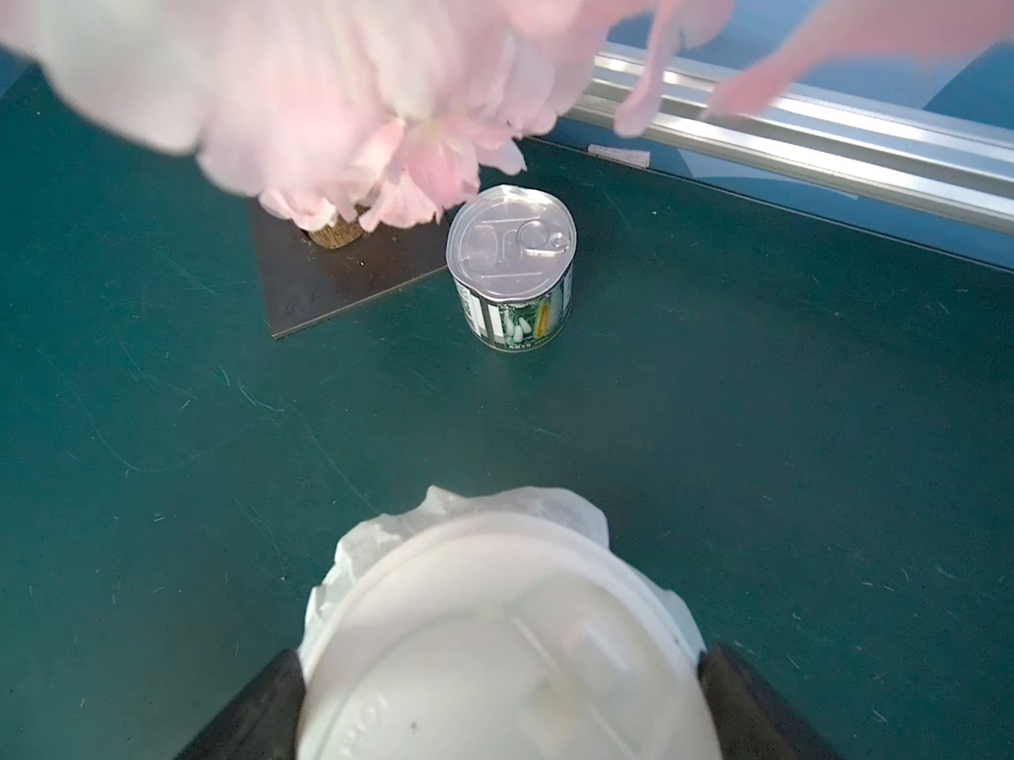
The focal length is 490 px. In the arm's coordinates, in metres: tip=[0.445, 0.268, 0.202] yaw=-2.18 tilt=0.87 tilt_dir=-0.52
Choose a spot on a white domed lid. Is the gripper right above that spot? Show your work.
White domed lid: pixel (496, 756)
Going straight down, the gripper lands at: (494, 692)
Gap right in the picture ≈ 0.002 m
Gap up in the picture ≈ -0.007 m
Picture right, in the arm's axes = (cos(yaw), sin(yaw)) = (cos(-2.18), sin(-2.18)) = (-0.572, -0.820)
Picture up, in the arm's axes = (-sin(yaw), cos(yaw)) = (0.820, -0.572)
Move = gap right · picture right + gap up · picture up = 0.002 · (-0.572, -0.820) + (-0.007) · (0.820, -0.572) = (-0.007, 0.002) m
Target = tip + move = (0.445, 0.268) + (-0.007, 0.002) = (0.438, 0.270) m
Length of the move = √((-0.007)² + 0.002²) = 0.007 m
Lined up (within 0.02 m)? 0.007 < 0.02, so yes
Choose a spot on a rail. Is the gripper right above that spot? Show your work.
Rail: pixel (888, 149)
Going straight down, the gripper lands at: (494, 692)
Gap right in the picture ≈ 0.230 m
Gap up in the picture ≈ 0.270 m
Picture right, in the arm's axes = (cos(yaw), sin(yaw)) = (cos(-2.18), sin(-2.18)) = (-0.572, -0.820)
Picture up, in the arm's axes = (-sin(yaw), cos(yaw)) = (0.820, -0.572)
Move = gap right · picture right + gap up · picture up = 0.230 · (-0.572, -0.820) + 0.270 · (0.820, -0.572) = (0.090, -0.343) m
Target = tip + move = (0.445, 0.268) + (0.090, -0.343) = (0.535, -0.075) m
Length of the move = √(0.090² + (-0.343)²) = 0.355 m
Lined up (within 0.02 m)? 0.355 ≥ 0.02, so no
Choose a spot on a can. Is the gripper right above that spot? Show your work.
Can: pixel (510, 276)
Going straight down, the gripper lands at: (494, 692)
Gap right in the picture ≈ -0.003 m
Gap up in the picture ≈ 0.190 m
Picture right, in the arm's axes = (cos(yaw), sin(yaw)) = (cos(-2.18), sin(-2.18)) = (-0.572, -0.820)
Picture up, in the arm's axes = (-sin(yaw), cos(yaw)) = (0.820, -0.572)
Move = gap right · picture right + gap up · picture up = -0.003 · (-0.572, -0.820) + 0.190 · (0.820, -0.572) = (0.158, -0.106) m
Target = tip + move = (0.445, 0.268) + (0.158, -0.106) = (0.603, 0.162) m
Length of the move = √(0.158² + (-0.106)²) = 0.190 m
Lined up (within 0.02 m)? 0.190 ≥ 0.02, so no
